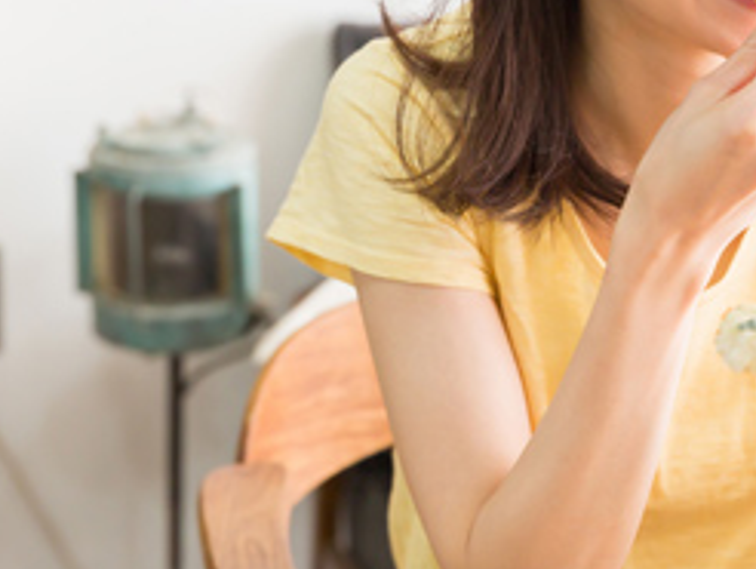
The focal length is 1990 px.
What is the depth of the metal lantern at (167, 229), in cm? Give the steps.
Opposite edges: (189, 105), (187, 351)
Real span ≈ 31.2 cm
Span in pixels = sqrt((189 - 187)^2 + (351 - 105)^2) = 246 px
Distance = focal length * real span / span in pixels = 1990 * 31.2 / 246 = 252.4 cm
